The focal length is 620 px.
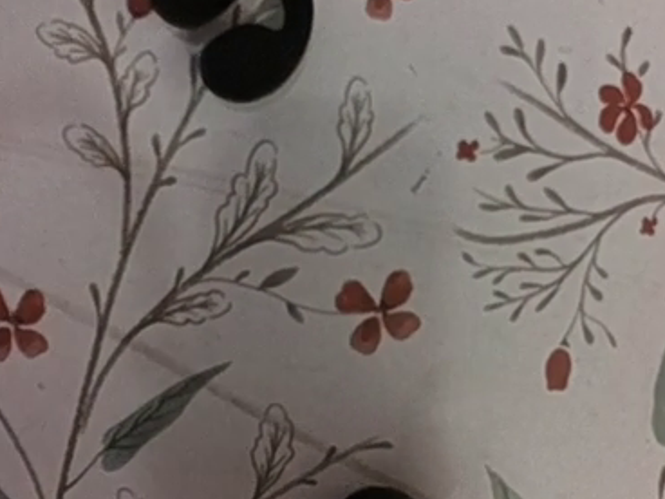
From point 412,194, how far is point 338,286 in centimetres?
1.9

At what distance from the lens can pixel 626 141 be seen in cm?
10.2

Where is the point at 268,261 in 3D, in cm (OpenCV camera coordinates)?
(-1.0, 0.2, 9.8)

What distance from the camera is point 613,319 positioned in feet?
0.348

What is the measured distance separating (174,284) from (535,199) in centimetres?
6.2

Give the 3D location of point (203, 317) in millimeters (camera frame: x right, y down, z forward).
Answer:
(-21, 11, 98)

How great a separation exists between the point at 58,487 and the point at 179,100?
0.071 m

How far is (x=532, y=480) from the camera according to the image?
0.356 ft

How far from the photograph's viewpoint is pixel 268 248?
98mm

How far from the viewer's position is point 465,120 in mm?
98

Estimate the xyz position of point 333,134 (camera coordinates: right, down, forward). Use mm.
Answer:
(0, -18, 97)

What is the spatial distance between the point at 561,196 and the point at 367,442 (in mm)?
55

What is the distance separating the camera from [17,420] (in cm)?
9.7

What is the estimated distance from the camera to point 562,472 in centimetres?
10.9

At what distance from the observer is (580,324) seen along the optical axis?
0.105 metres

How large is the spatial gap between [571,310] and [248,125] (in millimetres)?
65

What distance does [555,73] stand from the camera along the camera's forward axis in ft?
0.324
